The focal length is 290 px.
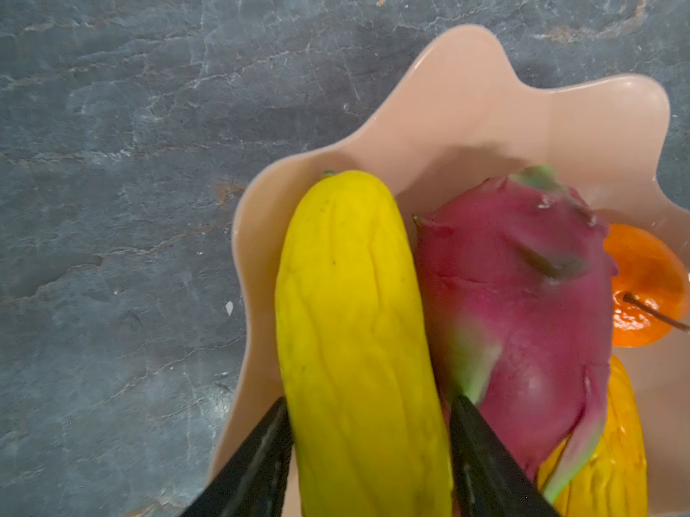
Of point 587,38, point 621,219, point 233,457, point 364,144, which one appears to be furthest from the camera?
point 587,38

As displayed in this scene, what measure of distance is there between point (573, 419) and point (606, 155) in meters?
0.123

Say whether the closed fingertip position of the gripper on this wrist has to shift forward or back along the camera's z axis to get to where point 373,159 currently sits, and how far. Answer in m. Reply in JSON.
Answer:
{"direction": "forward", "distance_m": 0.028}

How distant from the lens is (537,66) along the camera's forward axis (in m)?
0.183

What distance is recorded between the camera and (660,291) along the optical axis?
121 millimetres

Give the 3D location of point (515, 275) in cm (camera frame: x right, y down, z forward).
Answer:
(5.5, 0.5, 8.9)

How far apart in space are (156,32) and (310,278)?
0.523ft

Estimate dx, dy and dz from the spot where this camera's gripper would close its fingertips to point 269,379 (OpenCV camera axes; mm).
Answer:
(-36, -5, 20)

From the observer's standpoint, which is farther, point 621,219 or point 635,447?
point 621,219

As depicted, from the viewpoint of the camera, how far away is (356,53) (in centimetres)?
16.8

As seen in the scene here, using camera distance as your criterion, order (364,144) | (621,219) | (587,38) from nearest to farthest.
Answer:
(364,144)
(621,219)
(587,38)

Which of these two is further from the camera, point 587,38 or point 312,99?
point 587,38

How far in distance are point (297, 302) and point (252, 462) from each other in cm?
3.7

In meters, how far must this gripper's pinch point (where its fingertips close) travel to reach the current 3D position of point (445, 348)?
0.033

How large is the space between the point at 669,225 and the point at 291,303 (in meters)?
0.196

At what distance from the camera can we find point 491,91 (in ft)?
0.397

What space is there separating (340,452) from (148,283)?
0.133 m

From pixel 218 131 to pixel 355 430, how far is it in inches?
6.00

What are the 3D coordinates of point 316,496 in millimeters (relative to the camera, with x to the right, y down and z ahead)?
(-7, 57, 77)

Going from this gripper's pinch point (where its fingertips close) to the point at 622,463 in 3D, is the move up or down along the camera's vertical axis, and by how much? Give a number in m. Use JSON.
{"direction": "down", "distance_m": 0.034}

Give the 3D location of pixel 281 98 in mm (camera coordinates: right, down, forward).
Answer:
(-35, -84, 163)

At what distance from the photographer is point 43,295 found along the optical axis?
0.153 metres

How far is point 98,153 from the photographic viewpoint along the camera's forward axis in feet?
0.505

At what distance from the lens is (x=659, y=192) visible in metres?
0.137

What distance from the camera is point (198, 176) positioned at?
0.160 m

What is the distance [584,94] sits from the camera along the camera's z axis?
12.3 cm
